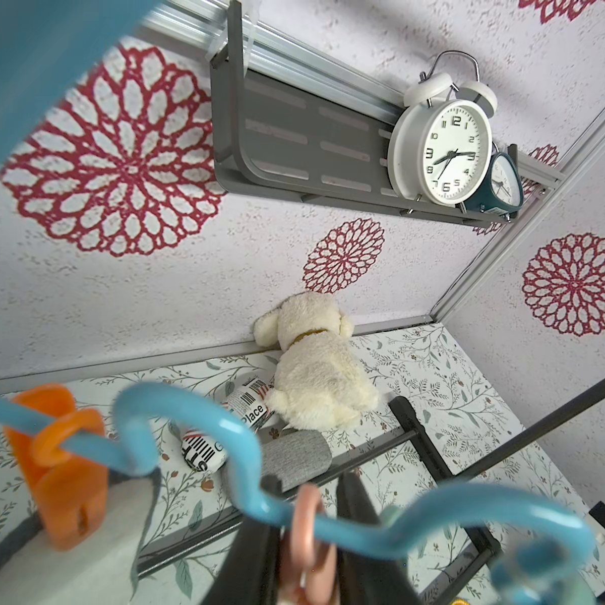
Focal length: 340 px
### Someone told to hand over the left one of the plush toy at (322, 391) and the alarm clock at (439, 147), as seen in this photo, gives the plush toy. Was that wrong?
no

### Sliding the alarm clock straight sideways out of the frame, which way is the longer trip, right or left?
left

